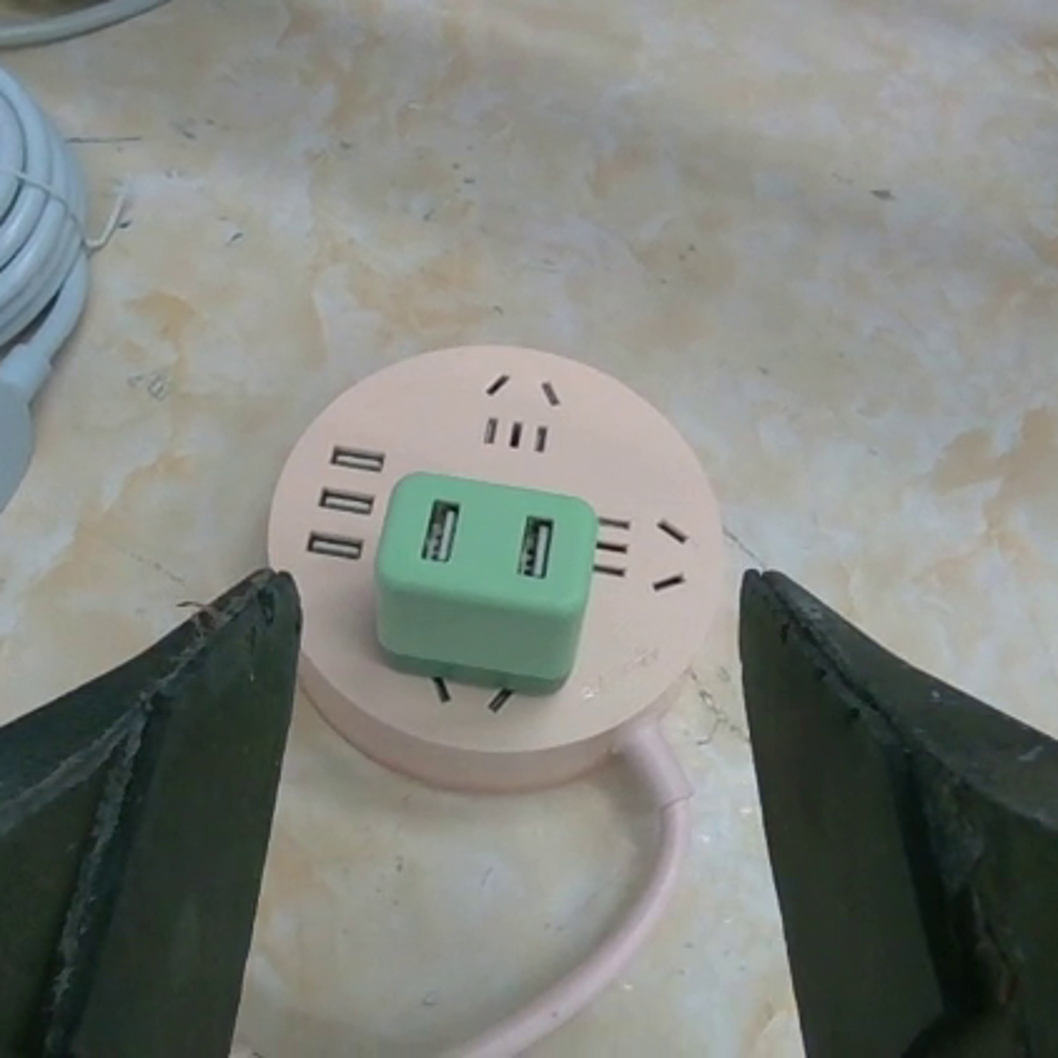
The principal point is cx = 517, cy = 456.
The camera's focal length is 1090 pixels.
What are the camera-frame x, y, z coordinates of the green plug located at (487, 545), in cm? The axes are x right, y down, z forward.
[-0.5, 1.7, 20.2]
